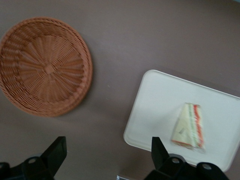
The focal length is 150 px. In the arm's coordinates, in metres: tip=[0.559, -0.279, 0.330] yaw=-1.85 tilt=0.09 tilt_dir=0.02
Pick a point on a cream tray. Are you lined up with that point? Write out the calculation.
Cream tray: pixel (157, 97)
Going straight down, the gripper lands at: (119, 99)
Offset right in the image ≈ 0.127 m
Offset up in the image ≈ 0.006 m
Image right, in the arm's axes = (cos(yaw), sin(yaw)) = (cos(-1.85), sin(-1.85)) = (-0.276, -0.961)
Image up, in the arm's axes = (-sin(yaw), cos(yaw)) = (0.961, -0.276)
Move = offset right × image right + offset up × image up = 0.127 × (-0.276, -0.961) + 0.006 × (0.961, -0.276) = (-0.029, -0.124) m
Goal = tip + move = (0.559, -0.279) + (-0.029, -0.124) = (0.530, -0.403) m
Length of the move = √((-0.029)² + (-0.124)²) = 0.127 m
Lined up (within 0.02 m)? 0.127 ≥ 0.02, so no
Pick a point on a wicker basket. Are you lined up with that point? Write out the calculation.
Wicker basket: pixel (44, 65)
Going straight down, the gripper lands at: (119, 99)
Offset right in the image ≈ -0.240 m
Offset up in the image ≈ 0.115 m
Image right, in the arm's axes = (cos(yaw), sin(yaw)) = (cos(-1.85), sin(-1.85)) = (-0.276, -0.961)
Image up, in the arm's axes = (-sin(yaw), cos(yaw)) = (0.961, -0.276)
Move = offset right × image right + offset up × image up = -0.240 × (-0.276, -0.961) + 0.115 × (0.961, -0.276) = (0.177, 0.199) m
Goal = tip + move = (0.559, -0.279) + (0.177, 0.199) = (0.736, -0.080) m
Length of the move = √(0.177² + 0.199²) = 0.266 m
Lined up (within 0.02 m)? 0.266 ≥ 0.02, so no
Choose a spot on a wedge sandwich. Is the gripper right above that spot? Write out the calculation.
Wedge sandwich: pixel (188, 125)
Going straight down, the gripper lands at: (119, 99)
Offset right in the image ≈ 0.229 m
Offset up in the image ≈ -0.087 m
Image right, in the arm's axes = (cos(yaw), sin(yaw)) = (cos(-1.85), sin(-1.85)) = (-0.276, -0.961)
Image up, in the arm's axes = (-sin(yaw), cos(yaw)) = (0.961, -0.276)
Move = offset right × image right + offset up × image up = 0.229 × (-0.276, -0.961) + (-0.087) × (0.961, -0.276) = (-0.147, -0.196) m
Goal = tip + move = (0.559, -0.279) + (-0.147, -0.196) = (0.412, -0.475) m
Length of the move = √((-0.147)² + (-0.196)²) = 0.245 m
Lined up (within 0.02 m)? 0.245 ≥ 0.02, so no
